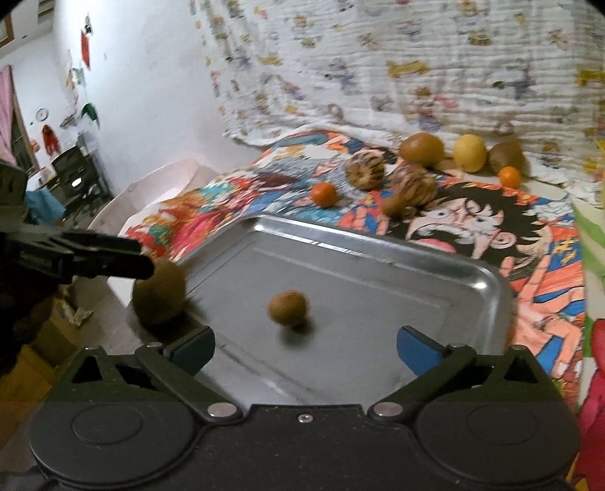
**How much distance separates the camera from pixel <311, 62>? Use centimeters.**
45.4cm

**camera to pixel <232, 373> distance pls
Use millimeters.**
185mm

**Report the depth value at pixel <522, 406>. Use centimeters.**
4.5cm

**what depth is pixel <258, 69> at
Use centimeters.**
54.2cm

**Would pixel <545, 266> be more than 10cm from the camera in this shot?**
Yes

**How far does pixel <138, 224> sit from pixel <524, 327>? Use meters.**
0.445m

